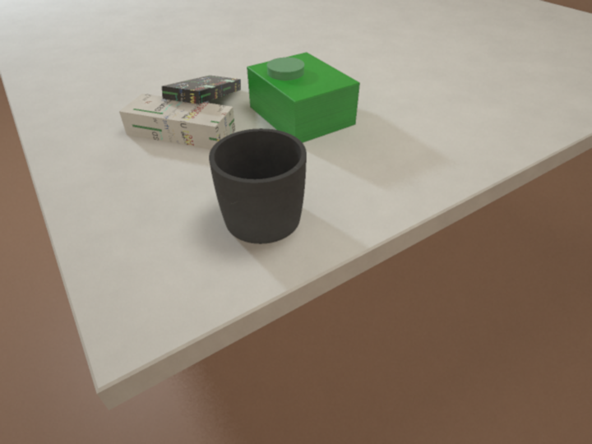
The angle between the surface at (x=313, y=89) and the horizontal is 0 deg.
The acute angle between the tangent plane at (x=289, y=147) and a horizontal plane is 89 deg.
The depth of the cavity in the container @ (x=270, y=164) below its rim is 0.067 m.
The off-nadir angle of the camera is 47 deg.
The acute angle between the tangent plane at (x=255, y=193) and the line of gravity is 1 deg.
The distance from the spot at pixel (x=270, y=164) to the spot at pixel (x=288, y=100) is 0.108 m.
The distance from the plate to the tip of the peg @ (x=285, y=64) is 0.010 m.
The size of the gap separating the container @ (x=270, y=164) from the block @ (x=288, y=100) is 0.091 m.
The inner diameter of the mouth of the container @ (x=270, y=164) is 0.074 m.
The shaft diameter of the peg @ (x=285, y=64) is 0.046 m.
